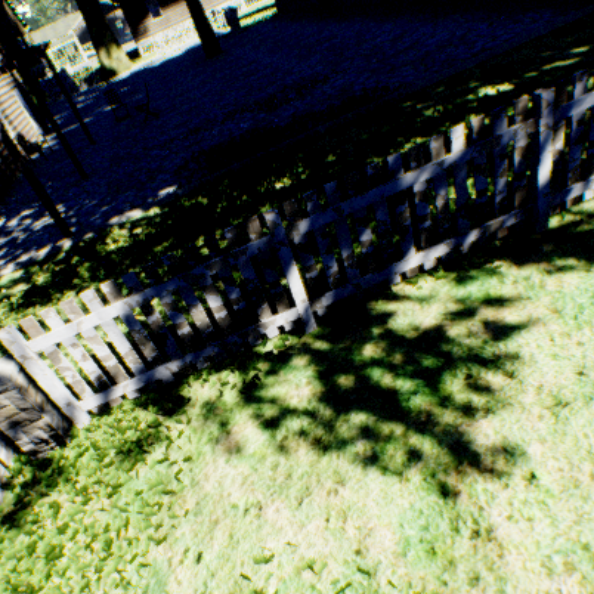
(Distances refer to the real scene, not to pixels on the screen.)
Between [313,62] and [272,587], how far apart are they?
1609cm

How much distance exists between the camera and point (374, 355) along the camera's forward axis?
4261 millimetres

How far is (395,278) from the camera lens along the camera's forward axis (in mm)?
4930

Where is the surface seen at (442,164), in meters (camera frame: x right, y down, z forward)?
(1.25, -1.11, 4.46)

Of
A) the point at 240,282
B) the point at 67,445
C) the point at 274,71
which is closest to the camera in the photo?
the point at 67,445

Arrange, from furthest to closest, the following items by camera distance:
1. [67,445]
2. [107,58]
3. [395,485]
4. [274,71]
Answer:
1. [107,58]
2. [274,71]
3. [67,445]
4. [395,485]

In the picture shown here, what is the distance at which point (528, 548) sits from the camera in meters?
2.60

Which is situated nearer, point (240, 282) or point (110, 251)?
point (240, 282)

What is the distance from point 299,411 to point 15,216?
12.3 metres

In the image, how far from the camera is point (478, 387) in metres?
3.65

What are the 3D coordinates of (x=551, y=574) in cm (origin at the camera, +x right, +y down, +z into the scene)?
(136, 149, 246)

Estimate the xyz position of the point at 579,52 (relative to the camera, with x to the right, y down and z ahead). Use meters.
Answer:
(4.67, -3.97, 9.00)

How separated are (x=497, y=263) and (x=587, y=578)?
9.98ft

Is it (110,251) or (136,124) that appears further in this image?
(136,124)

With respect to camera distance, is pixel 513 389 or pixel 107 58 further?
pixel 107 58

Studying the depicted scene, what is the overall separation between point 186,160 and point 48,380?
8219mm

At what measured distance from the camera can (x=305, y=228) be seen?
4331 mm

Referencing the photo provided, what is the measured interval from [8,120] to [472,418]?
2238 cm

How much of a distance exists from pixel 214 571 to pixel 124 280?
97.6 inches

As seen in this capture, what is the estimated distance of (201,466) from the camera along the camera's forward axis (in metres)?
3.73

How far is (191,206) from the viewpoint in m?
8.88

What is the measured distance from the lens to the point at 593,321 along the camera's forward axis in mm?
3891

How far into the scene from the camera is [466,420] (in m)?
3.43
